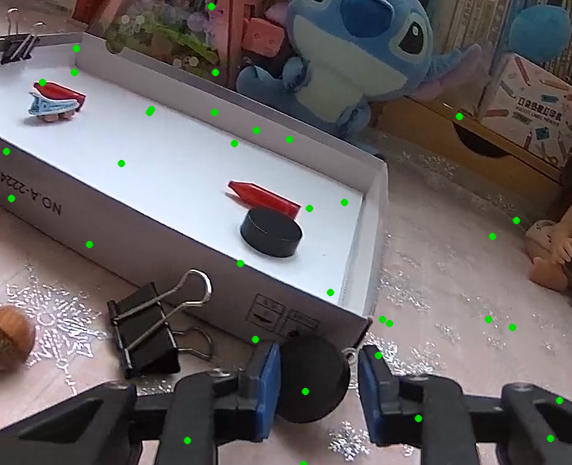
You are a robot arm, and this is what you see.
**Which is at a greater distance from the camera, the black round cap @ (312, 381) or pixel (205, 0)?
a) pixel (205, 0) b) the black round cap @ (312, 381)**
a) pixel (205, 0)

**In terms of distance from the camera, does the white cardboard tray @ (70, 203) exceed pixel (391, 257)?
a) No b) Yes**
a) No

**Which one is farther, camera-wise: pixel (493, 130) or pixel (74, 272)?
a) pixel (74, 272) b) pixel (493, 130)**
b) pixel (493, 130)

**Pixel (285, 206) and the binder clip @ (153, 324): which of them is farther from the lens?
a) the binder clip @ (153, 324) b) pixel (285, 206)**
b) pixel (285, 206)

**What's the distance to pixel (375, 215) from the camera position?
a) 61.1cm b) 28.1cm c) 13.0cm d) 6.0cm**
b) 28.1cm

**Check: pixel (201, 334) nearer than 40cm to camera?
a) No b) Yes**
b) Yes

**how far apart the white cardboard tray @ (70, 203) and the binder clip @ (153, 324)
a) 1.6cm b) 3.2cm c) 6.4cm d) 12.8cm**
c) 6.4cm

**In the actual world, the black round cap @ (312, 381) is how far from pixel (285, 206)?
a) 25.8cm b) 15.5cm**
b) 15.5cm

